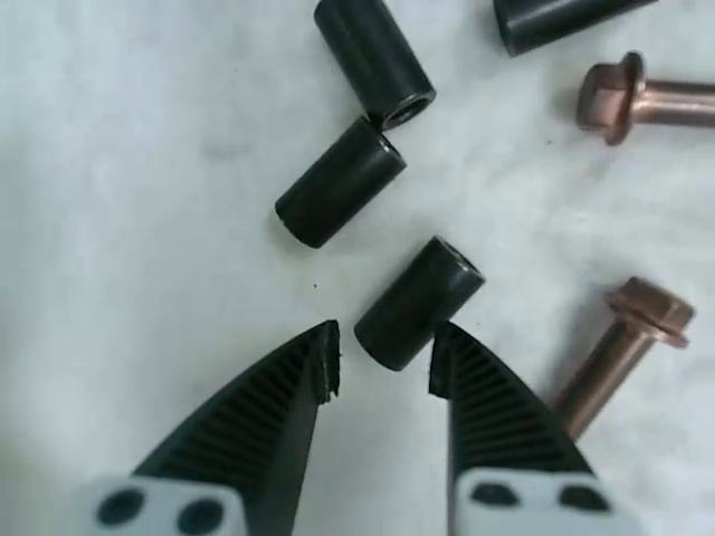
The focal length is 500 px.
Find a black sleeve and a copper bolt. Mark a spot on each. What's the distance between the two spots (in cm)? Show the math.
Black sleeve: pixel (420, 300), depth ~ 12.6 cm
Copper bolt: pixel (627, 335), depth ~ 11.5 cm
Offset in the image plane ~ 4.6 cm
Depth offset = 12.6 - 11.5 = 1.1 cm
Straight-line distance = sqrt(offset in the image plane**2 + depth offset**2) = sqrt(4.6**2 + 1.1**2) = 4.7 cm
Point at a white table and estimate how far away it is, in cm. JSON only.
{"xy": [134, 168], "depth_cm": 15.9}
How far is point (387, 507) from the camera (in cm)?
14.6
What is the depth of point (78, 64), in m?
0.16
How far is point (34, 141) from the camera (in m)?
0.17
